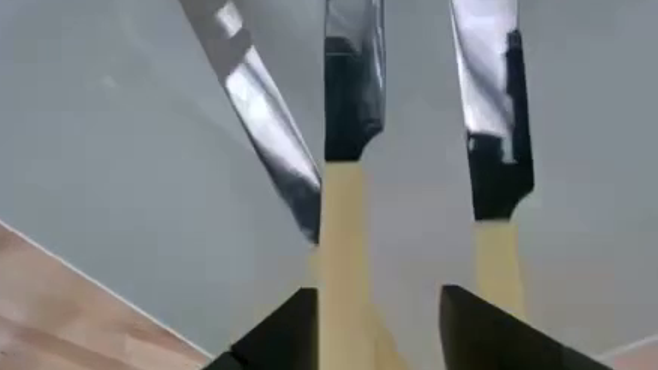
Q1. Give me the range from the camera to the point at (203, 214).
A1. approximately 21.7 cm

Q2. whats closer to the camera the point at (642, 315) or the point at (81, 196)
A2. the point at (642, 315)

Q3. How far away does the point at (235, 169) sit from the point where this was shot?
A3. approximately 20.0 cm

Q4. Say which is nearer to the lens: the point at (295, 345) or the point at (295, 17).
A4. the point at (295, 345)

